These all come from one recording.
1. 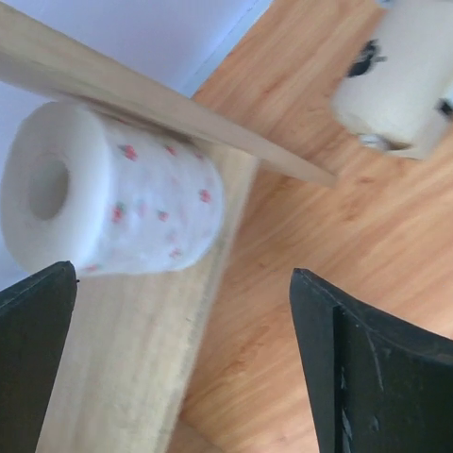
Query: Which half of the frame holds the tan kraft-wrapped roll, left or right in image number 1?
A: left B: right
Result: B
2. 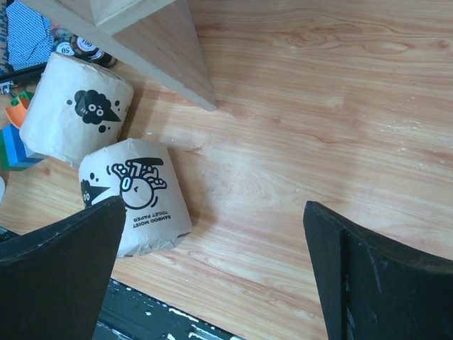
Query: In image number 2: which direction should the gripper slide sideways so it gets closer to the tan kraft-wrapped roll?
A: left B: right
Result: A
